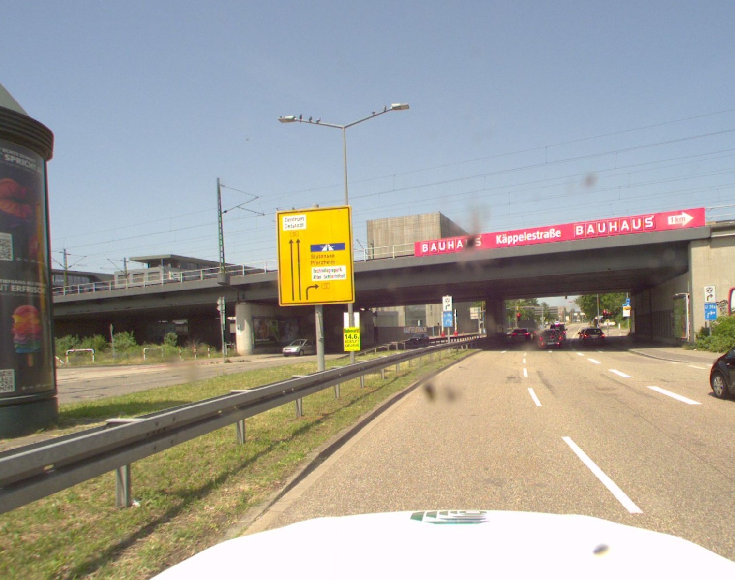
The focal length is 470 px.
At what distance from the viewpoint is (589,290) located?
150ft

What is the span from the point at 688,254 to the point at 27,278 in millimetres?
29603

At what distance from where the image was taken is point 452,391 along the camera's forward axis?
12023 millimetres

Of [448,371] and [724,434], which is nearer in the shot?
[724,434]

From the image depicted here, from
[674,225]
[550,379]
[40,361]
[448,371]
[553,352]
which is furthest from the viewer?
[553,352]

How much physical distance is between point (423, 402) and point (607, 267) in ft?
74.9

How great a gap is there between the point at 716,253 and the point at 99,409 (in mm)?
27997

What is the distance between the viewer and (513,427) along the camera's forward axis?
7.31m

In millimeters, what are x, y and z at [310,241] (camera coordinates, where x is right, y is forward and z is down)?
(-1658, 15584, -1467)

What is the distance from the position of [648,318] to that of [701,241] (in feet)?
59.4

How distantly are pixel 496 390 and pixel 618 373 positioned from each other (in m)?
6.34

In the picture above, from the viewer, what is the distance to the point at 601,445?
19.2 feet

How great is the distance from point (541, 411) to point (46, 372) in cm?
814

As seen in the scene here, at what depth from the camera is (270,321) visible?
46.8 meters

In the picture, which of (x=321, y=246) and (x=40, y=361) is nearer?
(x=40, y=361)

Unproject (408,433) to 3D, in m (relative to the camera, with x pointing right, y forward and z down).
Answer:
(0.67, 7.16, 2.22)

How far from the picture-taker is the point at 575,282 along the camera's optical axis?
34.5 metres

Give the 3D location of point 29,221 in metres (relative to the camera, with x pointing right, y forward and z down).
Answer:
(-4.63, 7.57, -0.90)

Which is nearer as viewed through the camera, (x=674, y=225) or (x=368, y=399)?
(x=368, y=399)

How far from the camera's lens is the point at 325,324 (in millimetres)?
56211

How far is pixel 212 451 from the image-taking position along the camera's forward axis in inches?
236

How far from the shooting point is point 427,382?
14.4 metres

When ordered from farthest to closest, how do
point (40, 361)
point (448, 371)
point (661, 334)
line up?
1. point (661, 334)
2. point (448, 371)
3. point (40, 361)
